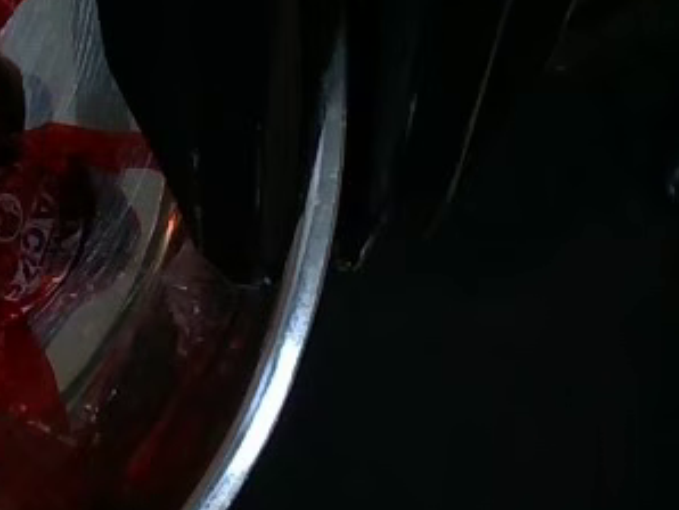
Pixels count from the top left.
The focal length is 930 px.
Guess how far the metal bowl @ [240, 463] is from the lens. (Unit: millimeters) around 97 mm
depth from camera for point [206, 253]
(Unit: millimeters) around 90 mm
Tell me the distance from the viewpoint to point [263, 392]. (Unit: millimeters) around 93 mm
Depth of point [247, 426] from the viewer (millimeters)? around 96 mm
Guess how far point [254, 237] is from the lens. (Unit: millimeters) around 84 mm
